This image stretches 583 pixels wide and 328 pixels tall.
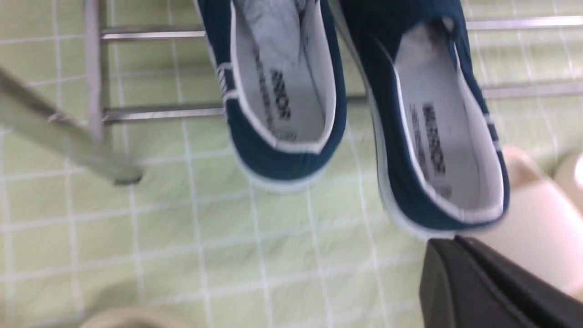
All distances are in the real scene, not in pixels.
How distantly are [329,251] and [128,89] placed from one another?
221mm

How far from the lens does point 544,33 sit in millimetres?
419

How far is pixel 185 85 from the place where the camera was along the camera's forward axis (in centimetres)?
36.2

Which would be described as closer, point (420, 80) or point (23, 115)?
point (23, 115)

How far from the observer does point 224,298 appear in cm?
33.4

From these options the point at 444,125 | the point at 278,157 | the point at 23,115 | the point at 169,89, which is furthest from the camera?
the point at 169,89

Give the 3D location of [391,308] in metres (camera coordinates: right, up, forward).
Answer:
(0.082, -0.118, 0.349)

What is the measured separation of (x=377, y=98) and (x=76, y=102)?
0.254m

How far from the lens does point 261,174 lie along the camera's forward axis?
24.2cm

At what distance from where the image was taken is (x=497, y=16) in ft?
1.363

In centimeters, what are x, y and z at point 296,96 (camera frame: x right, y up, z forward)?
(0.2, 4.8, 27.0)

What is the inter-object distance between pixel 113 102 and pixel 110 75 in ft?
0.081

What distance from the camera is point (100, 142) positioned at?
244 millimetres

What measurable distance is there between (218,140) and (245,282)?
12.2 cm

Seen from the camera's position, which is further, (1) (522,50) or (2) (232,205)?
(1) (522,50)

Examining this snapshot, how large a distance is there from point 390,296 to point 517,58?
0.871 feet

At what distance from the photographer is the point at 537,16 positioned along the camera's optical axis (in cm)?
41.5

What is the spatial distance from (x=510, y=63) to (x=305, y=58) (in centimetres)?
24.8

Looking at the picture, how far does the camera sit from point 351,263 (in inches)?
13.82

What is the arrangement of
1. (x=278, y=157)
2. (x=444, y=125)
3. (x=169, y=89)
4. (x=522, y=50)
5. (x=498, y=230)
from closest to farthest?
(x=278, y=157) → (x=444, y=125) → (x=498, y=230) → (x=169, y=89) → (x=522, y=50)

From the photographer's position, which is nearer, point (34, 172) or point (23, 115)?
point (23, 115)

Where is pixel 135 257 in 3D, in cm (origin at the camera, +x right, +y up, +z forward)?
(-12.7, -7.0, 33.0)

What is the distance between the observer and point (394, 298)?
1.149 feet
